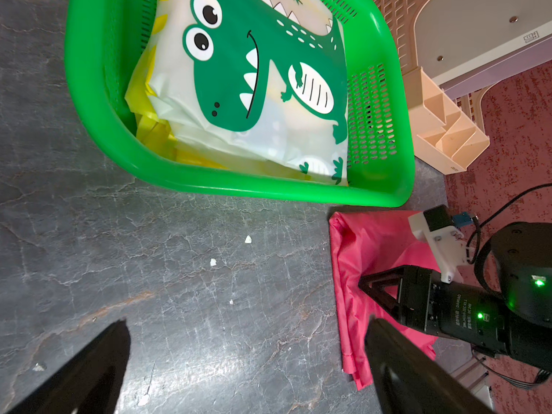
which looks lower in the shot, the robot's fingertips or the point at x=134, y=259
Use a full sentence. The robot's fingertips are lower in the shot.
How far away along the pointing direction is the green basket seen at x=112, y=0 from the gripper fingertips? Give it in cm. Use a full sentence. The approach-axis offset between the TCP and the green basket seen at x=112, y=0 is 13.0 centimeters.
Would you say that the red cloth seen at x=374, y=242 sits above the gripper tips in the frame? Yes.
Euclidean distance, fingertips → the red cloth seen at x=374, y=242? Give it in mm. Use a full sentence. The gap between the jaw tips and the red cloth seen at x=374, y=242 is about 344 millimeters.
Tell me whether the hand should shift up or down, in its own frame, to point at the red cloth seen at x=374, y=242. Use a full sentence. In the gripper's own frame, pointing straight at the red cloth seen at x=374, y=242 requires the gripper to move down.
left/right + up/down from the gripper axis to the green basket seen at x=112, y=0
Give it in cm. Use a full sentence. The alignment correction needed for the green basket seen at x=112, y=0 in the tool frame is 8.7 centimeters to the left and 11.9 centimeters up.
